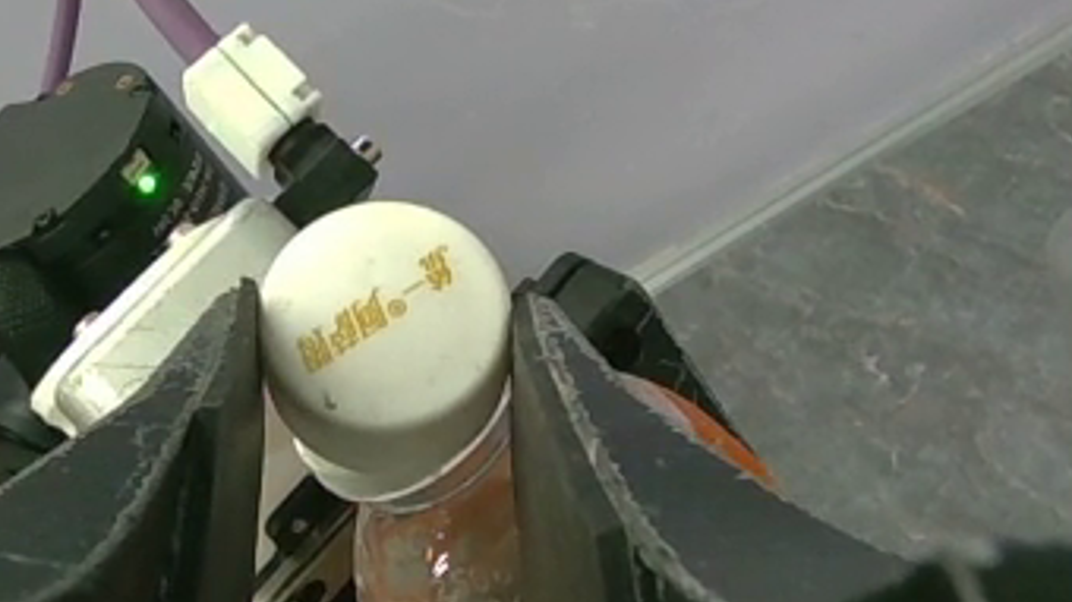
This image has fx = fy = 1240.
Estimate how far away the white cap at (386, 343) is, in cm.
14.4
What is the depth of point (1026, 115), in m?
0.759
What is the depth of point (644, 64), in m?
0.787
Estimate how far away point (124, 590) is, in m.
0.071
